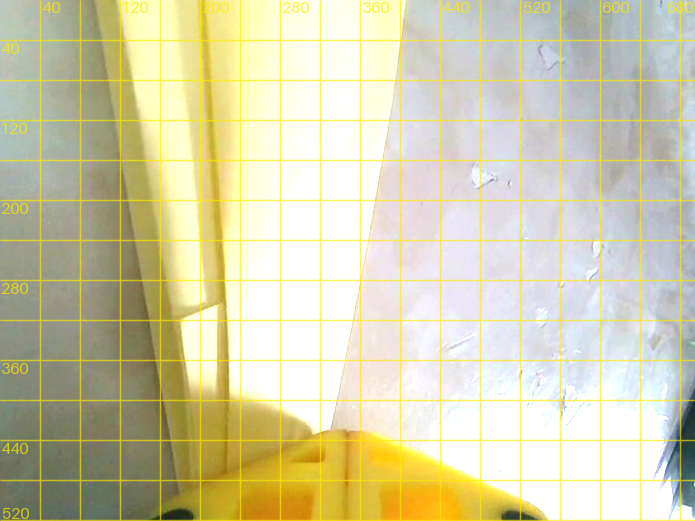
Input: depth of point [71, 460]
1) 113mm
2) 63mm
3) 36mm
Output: 2) 63mm
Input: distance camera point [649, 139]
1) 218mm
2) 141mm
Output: 1) 218mm
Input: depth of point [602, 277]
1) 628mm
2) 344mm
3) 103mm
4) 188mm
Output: 4) 188mm
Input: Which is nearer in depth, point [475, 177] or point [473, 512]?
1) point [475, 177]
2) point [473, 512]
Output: 2) point [473, 512]
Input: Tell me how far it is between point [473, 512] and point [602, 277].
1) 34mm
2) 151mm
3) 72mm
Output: 2) 151mm
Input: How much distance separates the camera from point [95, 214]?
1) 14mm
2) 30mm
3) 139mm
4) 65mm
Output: 4) 65mm
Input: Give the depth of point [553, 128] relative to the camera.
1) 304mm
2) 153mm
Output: 2) 153mm
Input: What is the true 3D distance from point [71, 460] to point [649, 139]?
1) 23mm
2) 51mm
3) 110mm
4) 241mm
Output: 4) 241mm
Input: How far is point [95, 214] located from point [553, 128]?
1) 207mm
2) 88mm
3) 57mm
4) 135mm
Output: 4) 135mm
